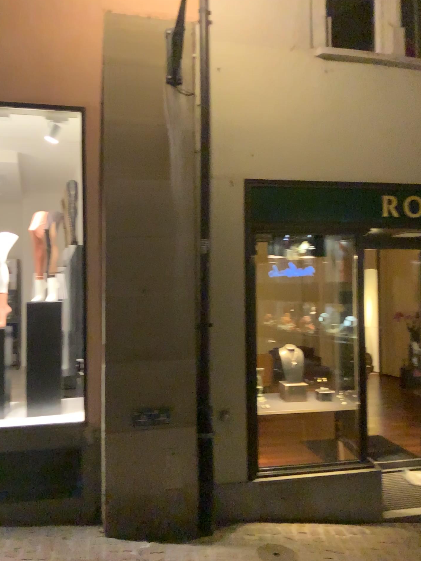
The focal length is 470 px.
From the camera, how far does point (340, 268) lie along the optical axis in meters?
4.81

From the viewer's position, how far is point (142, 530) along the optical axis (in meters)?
3.45

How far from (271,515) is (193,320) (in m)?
1.75

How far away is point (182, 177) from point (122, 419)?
6.23ft

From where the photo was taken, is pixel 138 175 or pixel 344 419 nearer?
pixel 138 175

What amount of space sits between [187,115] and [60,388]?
7.87ft

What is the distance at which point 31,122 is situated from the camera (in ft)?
12.2

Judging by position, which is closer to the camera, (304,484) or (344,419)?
(304,484)

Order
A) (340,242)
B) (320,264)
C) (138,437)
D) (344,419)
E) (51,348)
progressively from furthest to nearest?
(320,264) → (344,419) → (340,242) → (51,348) → (138,437)

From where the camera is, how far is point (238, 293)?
3.87 m

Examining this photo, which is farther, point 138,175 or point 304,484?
point 304,484

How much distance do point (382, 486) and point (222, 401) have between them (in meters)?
1.90

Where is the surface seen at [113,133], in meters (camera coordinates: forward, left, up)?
(3.60, 0.74, 1.13)

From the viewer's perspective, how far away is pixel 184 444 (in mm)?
3586

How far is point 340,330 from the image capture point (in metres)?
4.82

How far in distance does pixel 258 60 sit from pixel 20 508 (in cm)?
395

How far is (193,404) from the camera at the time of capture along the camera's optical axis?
3631mm

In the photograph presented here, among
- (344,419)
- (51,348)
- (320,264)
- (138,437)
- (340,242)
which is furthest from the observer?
(320,264)

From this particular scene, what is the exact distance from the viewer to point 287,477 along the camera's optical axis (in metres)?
3.94

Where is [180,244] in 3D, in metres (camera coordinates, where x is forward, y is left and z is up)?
(3.67, 0.23, 0.28)

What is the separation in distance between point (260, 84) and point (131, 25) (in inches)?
44.4

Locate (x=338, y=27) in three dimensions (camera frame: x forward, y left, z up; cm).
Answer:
(405, -110, 220)

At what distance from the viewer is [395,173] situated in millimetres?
4163
